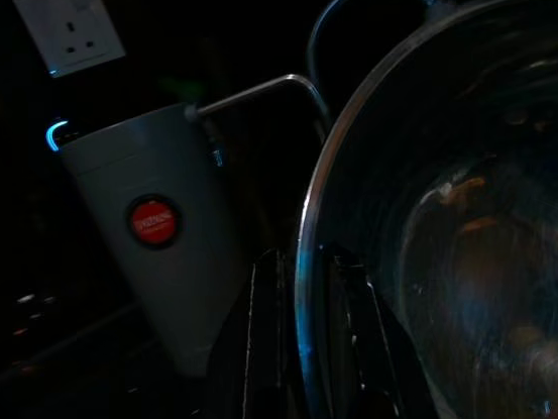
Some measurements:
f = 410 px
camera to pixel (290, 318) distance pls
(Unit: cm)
8.5 cm from the camera.
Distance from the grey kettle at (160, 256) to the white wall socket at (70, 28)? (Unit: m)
About 0.242 m apart.
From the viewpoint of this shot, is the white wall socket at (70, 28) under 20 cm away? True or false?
false
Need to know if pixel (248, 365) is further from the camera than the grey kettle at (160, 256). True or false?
false
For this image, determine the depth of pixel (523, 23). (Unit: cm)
Depth: 11.7 cm.
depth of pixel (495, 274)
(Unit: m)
Maybe 0.134 m.
